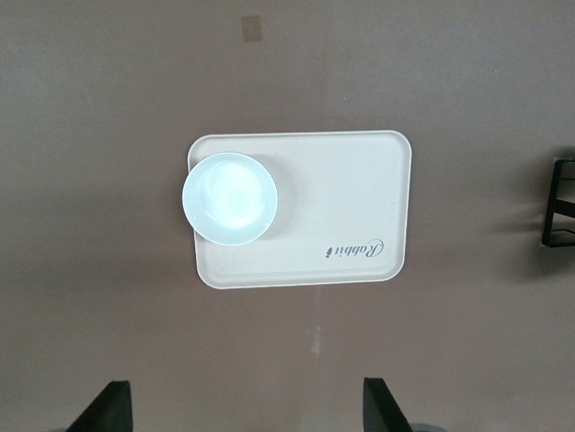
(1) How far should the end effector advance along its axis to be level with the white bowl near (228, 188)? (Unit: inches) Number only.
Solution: 14.7
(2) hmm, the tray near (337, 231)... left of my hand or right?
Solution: right
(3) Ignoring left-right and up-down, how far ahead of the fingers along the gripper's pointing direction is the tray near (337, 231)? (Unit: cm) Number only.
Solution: 41.2
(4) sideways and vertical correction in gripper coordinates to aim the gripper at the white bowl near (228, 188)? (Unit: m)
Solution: left: 0.051; up: 0.096
